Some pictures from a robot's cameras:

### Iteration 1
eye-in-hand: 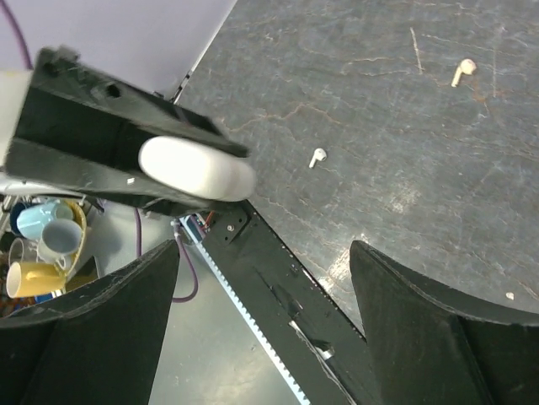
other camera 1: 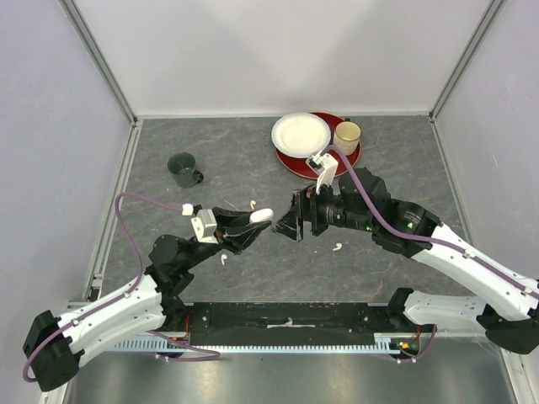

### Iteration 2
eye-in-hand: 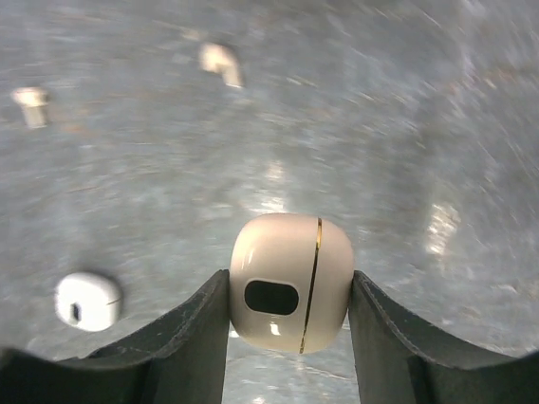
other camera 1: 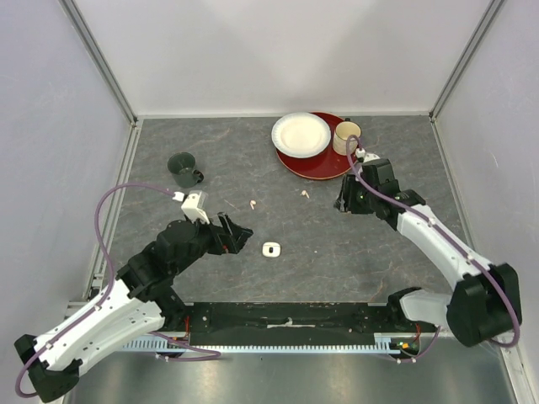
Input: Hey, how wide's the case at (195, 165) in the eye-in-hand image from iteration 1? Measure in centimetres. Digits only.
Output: 2.3
